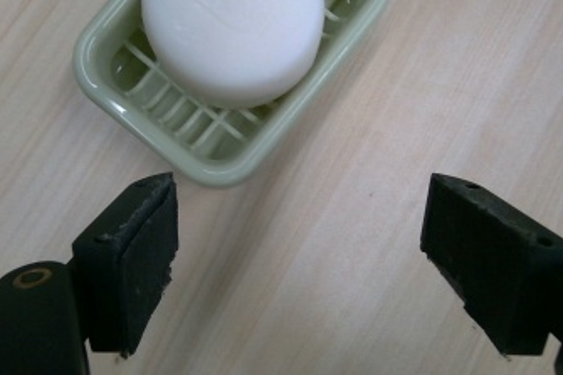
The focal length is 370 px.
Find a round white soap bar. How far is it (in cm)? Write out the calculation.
Position in the image: (232, 22)
Opposite edges: (150, 39), (320, 39)
Size in pixels = 320 − 150 = 170 px
True size ≈ 5.9 cm
Depth = focal length × true size ÷ size in pixels = 370 × 5.9 ÷ 170 = 12.8 cm
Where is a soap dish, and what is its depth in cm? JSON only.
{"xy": [215, 142], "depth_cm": 16.1}
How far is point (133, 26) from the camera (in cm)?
14.8
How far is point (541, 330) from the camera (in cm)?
6.9
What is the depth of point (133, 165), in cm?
17.0
